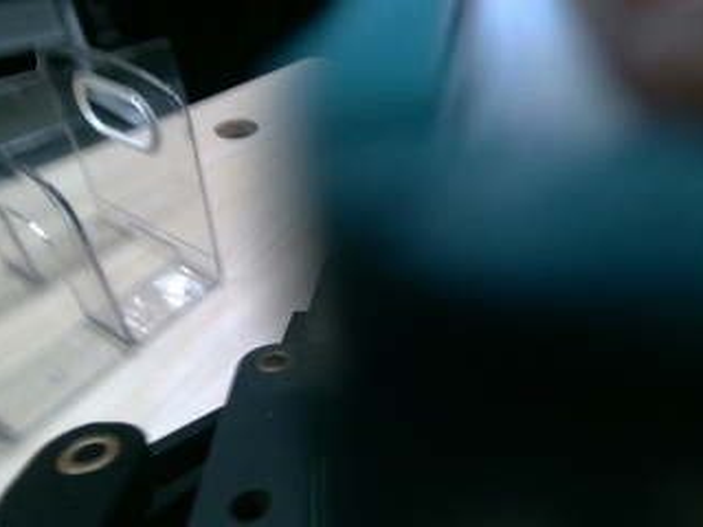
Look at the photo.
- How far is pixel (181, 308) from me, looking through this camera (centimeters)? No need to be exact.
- Approximately 35 centimetres
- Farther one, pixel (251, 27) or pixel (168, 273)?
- Pixel (251, 27)
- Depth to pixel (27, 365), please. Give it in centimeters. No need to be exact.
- Approximately 31 centimetres
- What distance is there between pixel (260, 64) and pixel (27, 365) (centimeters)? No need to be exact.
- Approximately 158 centimetres
